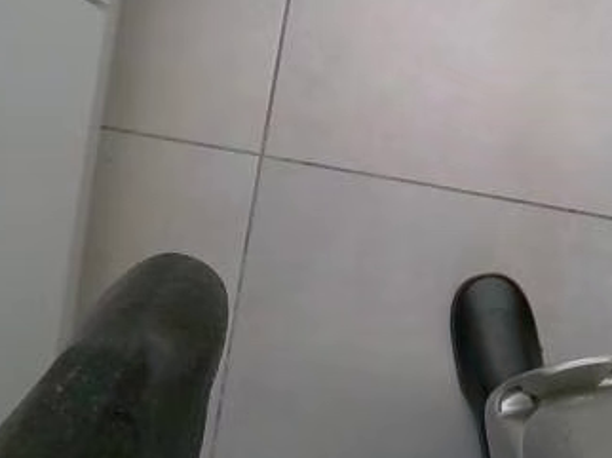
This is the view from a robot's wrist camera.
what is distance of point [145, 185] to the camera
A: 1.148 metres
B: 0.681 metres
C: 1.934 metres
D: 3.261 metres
B

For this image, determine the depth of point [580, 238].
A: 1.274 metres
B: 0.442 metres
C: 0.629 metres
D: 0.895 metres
C

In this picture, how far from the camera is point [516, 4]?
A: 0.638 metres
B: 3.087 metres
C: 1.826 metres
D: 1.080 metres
A

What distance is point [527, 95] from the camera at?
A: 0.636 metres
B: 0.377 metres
A

